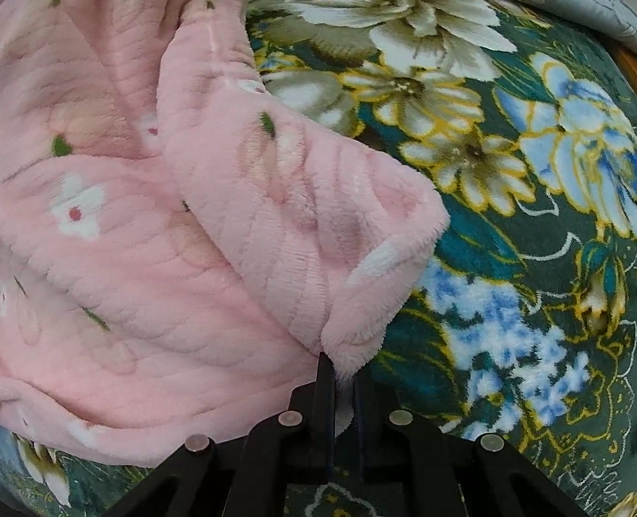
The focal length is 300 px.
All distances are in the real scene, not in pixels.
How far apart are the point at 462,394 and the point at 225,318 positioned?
12.2 cm

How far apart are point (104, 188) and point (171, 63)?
0.272 ft

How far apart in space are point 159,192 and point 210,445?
0.439ft

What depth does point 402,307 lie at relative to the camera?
0.139 meters

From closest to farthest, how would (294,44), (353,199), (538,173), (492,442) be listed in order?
(492,442) → (353,199) → (538,173) → (294,44)

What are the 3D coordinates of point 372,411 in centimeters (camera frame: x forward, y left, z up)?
(7.9, -1.6, -4.5)

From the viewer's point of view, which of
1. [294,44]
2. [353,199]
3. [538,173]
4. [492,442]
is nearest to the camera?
[492,442]

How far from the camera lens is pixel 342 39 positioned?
0.613 feet

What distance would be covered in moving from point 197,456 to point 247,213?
9.7cm

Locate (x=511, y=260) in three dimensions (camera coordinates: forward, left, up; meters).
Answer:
(0.139, -0.106, 0.001)

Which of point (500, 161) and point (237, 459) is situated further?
point (500, 161)

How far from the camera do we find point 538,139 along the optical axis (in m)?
0.153

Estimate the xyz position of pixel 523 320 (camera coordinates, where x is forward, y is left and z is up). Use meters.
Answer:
(0.130, -0.110, -0.032)

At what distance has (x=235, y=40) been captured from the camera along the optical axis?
0.139 metres

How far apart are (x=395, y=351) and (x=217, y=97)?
6.32 inches

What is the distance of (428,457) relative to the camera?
5.5 centimetres

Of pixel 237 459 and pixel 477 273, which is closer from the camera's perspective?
pixel 237 459

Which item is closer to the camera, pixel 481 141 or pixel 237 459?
pixel 237 459

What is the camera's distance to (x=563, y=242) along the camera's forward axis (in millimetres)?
137

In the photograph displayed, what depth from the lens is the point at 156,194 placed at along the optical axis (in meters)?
0.146

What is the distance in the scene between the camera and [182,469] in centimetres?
5.4

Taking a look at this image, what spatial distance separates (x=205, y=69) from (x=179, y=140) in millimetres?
46

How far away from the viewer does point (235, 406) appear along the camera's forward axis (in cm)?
12.1
